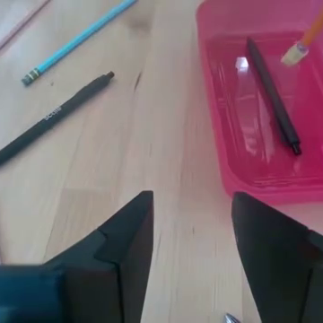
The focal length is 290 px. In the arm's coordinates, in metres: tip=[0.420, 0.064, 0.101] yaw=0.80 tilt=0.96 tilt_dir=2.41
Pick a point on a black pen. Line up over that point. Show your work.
Black pen: at (269, 83)
Going straight down, the gripper lands at: (190, 275)
Offset right in the image ≈ 0.081 m
Offset up in the image ≈ 0.166 m
Image right, in the arm's axes = (cos(yaw), sin(yaw)) = (cos(0.80), sin(0.80)) = (0.697, 0.717)
Image up, in the arm's axes = (-sin(yaw), cos(yaw)) = (-0.717, 0.697)
Move = offset right * image right + offset up * image up = 0.081 * (0.697, 0.717) + 0.166 * (-0.717, 0.697) = (-0.063, 0.174) m
New position = tip + move = (0.420, 0.064) + (-0.063, 0.174) = (0.357, 0.238) m
Distance to move = sqrt((-0.063)^2 + 0.174^2) = 0.185 m
Already lined up (within 0.02 m)? 0.185 >= 0.02, so no
